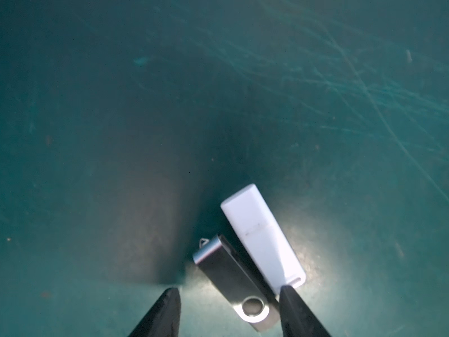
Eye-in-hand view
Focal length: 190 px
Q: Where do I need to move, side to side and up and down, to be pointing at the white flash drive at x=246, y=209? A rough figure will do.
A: right 1 cm, up 3 cm
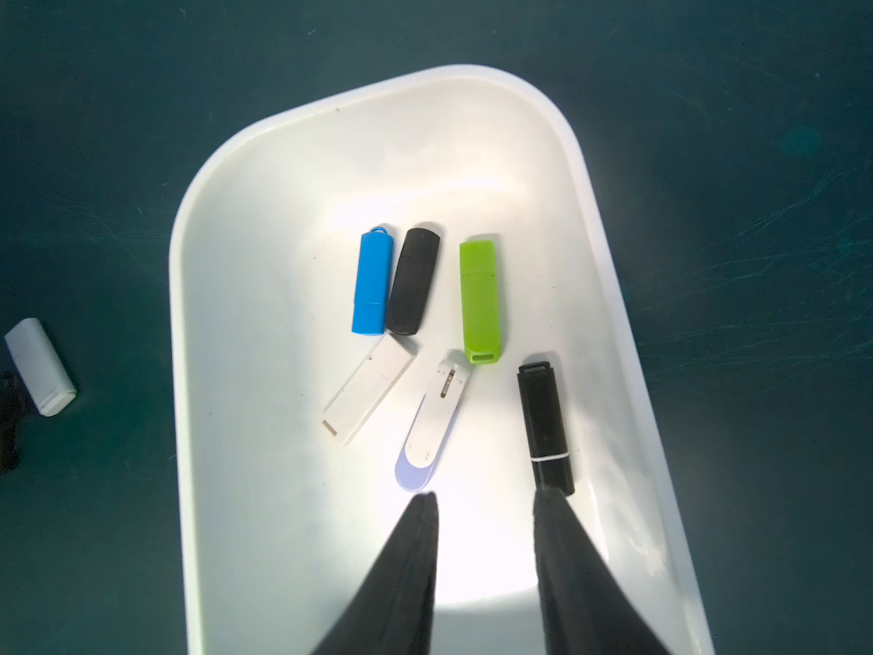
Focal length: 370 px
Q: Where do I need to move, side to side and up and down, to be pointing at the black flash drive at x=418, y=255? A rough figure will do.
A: left 3 cm, up 3 cm
